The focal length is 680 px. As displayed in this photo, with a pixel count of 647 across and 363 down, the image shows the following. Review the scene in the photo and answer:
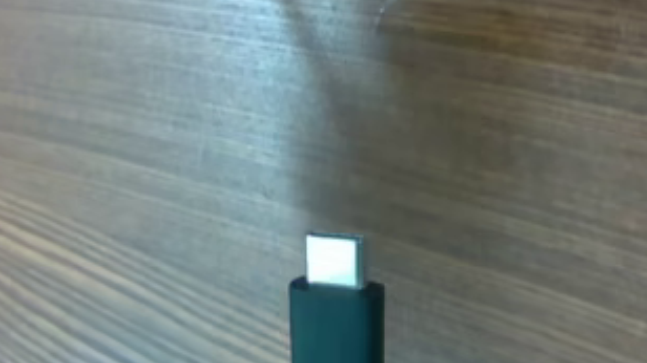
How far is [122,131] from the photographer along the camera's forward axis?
0.33 m

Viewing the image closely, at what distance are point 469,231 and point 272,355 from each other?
0.10 m

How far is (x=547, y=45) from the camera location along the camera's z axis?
0.784 ft

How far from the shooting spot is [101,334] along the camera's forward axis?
0.33 m

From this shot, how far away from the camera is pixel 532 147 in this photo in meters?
0.24

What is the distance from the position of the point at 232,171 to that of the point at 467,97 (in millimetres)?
107

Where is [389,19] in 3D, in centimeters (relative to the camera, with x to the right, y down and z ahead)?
(2.6, -6.2, 26.9)

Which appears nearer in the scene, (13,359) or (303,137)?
(303,137)

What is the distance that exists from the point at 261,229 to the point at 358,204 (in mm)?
46

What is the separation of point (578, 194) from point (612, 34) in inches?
2.13

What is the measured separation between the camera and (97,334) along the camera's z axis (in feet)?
1.07

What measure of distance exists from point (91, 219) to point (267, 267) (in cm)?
10.5

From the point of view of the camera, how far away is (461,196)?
0.25m

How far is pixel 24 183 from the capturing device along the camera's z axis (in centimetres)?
36.1

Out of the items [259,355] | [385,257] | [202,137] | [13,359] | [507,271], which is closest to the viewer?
[507,271]

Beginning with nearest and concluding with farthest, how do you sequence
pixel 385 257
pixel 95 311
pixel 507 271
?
pixel 507 271 → pixel 385 257 → pixel 95 311

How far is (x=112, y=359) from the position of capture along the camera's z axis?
1.051 ft

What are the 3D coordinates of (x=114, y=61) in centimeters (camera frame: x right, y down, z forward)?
(-10.1, -5.7, 33.7)

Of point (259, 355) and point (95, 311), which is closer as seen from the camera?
point (259, 355)

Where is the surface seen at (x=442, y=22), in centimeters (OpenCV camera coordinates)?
(4.5, -5.9, 25.9)

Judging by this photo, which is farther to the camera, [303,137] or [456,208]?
[303,137]

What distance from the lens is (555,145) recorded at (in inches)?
9.21
